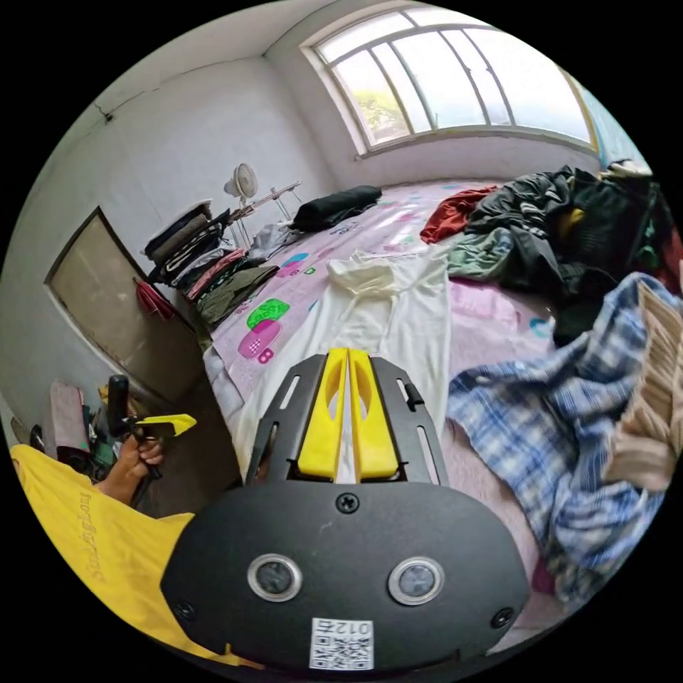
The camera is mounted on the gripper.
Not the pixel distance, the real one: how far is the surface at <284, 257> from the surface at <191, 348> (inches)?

67 in

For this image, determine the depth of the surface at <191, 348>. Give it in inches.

73 in

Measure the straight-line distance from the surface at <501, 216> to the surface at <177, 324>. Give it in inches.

99 in

